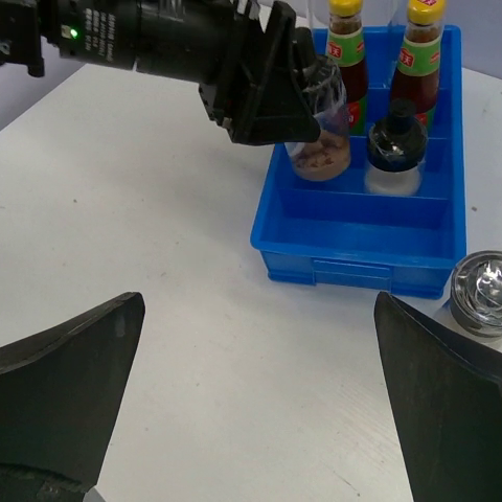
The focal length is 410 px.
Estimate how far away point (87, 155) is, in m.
0.627
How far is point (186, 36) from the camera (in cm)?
27.4
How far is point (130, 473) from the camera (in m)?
0.394
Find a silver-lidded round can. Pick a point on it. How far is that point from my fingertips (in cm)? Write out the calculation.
Where the fingertips would meet: at (258, 302), depth ≈ 14.9 cm
Silver-lidded round can: at (494, 294), depth ≈ 29.0 cm
Ahead = object depth - fingertip depth = 29.0 - 14.9 = 14.1 cm
Right of the fingertips ≈ 16.2 cm
Down from the fingertips ≈ 1.0 cm
Distance = √(ahead² + right² + down²) = √(14.1² + 16.2² + 1.0²) = 21.5 cm
